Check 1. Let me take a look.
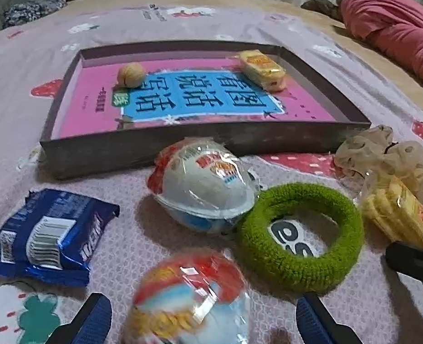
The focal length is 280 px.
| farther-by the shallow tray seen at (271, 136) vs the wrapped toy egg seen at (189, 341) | 15 cm |
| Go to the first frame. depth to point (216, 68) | 37 cm |
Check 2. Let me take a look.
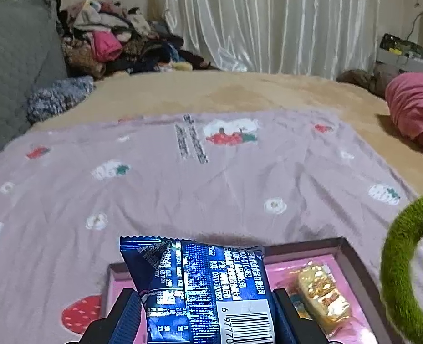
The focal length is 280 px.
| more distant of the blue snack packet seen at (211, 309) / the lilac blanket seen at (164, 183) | The lilac blanket |
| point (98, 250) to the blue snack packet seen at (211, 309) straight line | 30 cm |
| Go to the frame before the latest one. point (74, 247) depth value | 13 cm |
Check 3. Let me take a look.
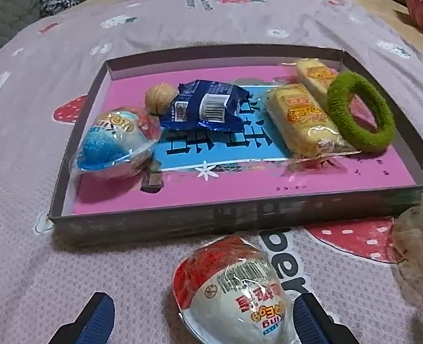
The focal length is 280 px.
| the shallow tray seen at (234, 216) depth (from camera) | 17 cm |
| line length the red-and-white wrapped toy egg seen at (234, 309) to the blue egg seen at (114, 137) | 14 cm |
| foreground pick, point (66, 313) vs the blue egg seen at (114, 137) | Point (66, 313) |
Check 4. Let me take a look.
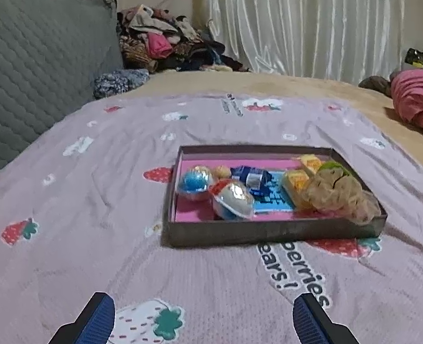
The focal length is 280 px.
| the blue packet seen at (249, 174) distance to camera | 43 cm |
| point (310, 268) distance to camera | 29 cm |
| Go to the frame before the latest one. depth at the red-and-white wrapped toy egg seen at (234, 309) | 11 cm |
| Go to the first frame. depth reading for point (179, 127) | 21 cm |
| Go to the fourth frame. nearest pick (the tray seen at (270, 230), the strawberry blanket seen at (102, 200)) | The tray |
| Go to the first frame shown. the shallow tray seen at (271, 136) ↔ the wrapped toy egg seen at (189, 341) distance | 18 cm |
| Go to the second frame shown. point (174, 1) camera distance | 204 cm |
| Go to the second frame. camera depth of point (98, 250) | 34 cm |
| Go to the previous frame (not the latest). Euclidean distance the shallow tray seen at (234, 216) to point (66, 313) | 13 cm |
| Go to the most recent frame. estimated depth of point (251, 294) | 26 cm |
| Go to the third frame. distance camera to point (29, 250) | 17 cm |
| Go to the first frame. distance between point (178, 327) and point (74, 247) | 8 cm |
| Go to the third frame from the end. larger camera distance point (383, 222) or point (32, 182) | Point (32, 182) |
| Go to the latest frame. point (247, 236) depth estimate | 34 cm |
